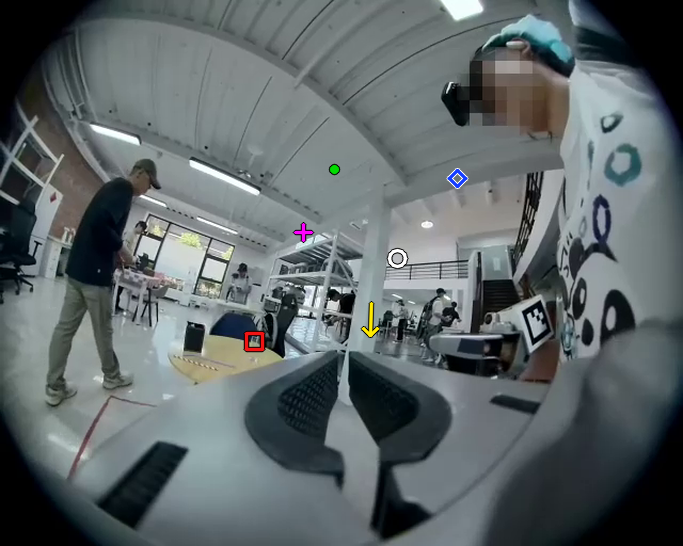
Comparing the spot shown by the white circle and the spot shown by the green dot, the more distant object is the spot shown by the white circle.
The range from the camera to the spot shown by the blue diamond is 149 cm.
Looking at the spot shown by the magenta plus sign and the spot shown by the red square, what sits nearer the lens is the spot shown by the red square.
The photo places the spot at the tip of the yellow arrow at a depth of 182 cm.
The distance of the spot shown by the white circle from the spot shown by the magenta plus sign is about 612 cm.
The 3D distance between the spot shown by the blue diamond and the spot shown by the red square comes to 247 cm.
